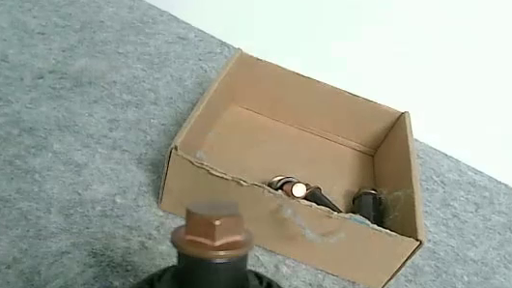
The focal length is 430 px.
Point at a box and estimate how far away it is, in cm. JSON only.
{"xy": [267, 121], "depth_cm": 38.0}
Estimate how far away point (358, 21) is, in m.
0.412
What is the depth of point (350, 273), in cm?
26.8
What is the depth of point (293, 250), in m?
0.267
